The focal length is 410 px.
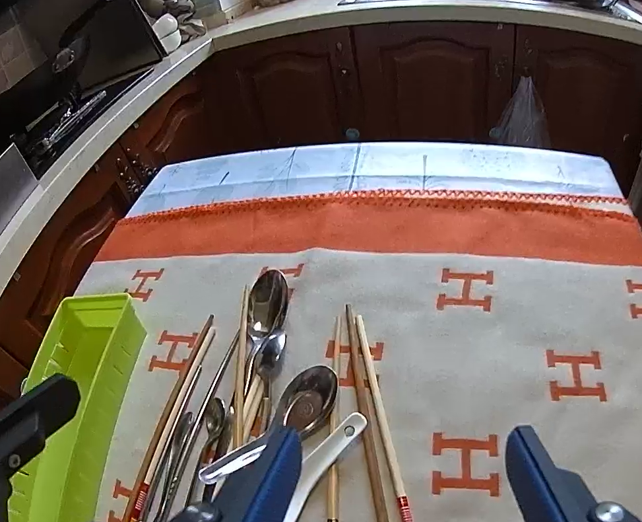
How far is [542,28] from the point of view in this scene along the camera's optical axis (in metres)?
0.69

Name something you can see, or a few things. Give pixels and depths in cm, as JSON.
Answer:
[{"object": "green tray", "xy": [85, 456], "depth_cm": 27.1}, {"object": "cloth", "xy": [534, 335], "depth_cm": 28.2}]

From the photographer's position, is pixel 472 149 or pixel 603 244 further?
pixel 472 149

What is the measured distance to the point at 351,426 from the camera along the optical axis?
26.0 centimetres

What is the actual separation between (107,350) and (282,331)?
0.535ft

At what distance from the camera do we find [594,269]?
311mm

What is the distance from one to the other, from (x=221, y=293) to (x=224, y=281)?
16mm

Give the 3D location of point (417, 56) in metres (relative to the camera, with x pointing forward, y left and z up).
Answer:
(0.836, -0.196, 0.482)

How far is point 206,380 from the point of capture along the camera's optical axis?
0.33 meters

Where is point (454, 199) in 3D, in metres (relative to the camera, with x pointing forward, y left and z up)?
(0.406, -0.138, 0.067)

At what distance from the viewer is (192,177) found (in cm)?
58.3

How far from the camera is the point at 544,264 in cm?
32.8

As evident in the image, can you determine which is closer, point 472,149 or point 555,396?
point 555,396

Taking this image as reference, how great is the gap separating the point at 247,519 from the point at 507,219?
0.38 metres

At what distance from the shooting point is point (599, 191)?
38.7 cm

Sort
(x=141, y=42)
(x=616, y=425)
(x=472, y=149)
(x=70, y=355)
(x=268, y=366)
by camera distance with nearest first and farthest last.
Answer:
(x=616, y=425) → (x=268, y=366) → (x=70, y=355) → (x=472, y=149) → (x=141, y=42)

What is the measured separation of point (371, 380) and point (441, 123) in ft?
2.71

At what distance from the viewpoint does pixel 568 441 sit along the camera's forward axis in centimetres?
21.9
